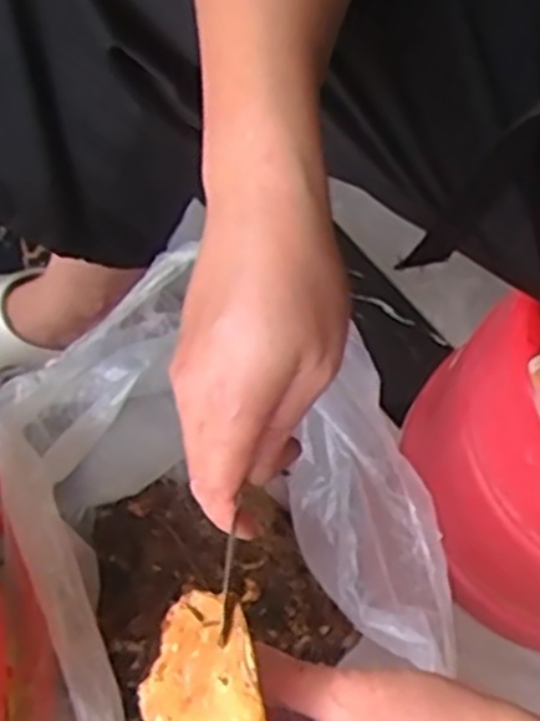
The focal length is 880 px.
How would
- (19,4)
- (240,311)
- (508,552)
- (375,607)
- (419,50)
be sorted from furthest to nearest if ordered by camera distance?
(508,552) → (375,607) → (19,4) → (419,50) → (240,311)

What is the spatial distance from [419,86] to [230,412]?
0.203 metres

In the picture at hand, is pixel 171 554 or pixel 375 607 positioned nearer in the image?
pixel 375 607

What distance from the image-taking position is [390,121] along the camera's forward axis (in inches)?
17.71

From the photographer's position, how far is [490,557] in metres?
0.650

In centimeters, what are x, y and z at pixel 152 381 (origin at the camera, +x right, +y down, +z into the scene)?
(-7.7, 1.4, 57.5)

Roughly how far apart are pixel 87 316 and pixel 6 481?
0.807ft

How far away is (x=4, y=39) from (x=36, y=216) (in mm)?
111

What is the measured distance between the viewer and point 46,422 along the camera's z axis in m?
0.580

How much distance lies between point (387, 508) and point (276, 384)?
29.5 centimetres

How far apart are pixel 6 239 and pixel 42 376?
1.227 feet

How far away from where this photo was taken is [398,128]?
453mm

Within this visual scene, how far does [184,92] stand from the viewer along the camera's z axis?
51.0 cm

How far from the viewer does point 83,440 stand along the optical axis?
58.1 cm

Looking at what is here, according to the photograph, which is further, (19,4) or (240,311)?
(19,4)

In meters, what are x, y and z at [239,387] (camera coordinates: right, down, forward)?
(-0.012, 0.011, 0.346)

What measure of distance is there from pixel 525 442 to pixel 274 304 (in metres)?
0.282

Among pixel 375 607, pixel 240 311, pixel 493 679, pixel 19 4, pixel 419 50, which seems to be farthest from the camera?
pixel 493 679

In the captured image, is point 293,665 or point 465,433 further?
point 465,433

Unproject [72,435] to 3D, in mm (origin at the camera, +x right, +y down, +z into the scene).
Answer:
(-131, 50, 578)

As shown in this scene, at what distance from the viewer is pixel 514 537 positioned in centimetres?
62.4

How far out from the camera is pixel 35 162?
59.3 centimetres

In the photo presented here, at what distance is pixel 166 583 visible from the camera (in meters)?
0.675
